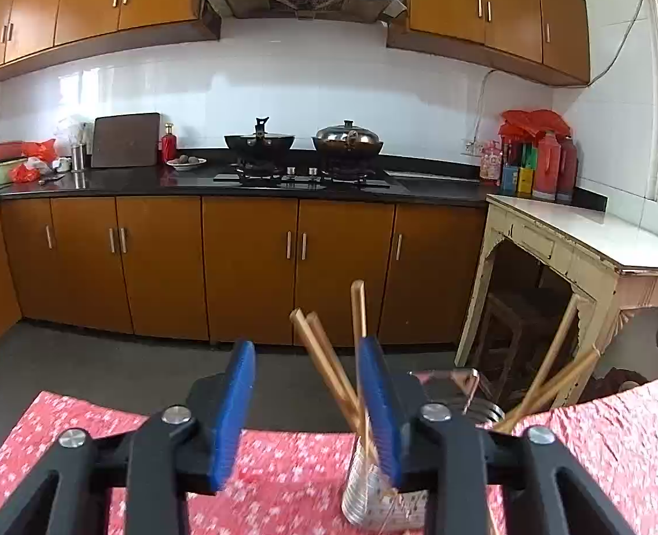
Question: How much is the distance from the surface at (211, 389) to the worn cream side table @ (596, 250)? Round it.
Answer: 94 cm

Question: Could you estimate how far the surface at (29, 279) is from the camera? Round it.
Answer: 132 cm

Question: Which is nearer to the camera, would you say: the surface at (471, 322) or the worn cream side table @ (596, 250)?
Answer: the worn cream side table @ (596, 250)

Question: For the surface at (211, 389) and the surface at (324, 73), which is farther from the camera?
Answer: the surface at (324, 73)

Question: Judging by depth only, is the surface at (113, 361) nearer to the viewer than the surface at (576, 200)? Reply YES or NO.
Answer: YES

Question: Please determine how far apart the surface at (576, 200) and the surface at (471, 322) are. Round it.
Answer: 97 cm

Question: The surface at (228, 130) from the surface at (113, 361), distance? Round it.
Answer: 126 cm

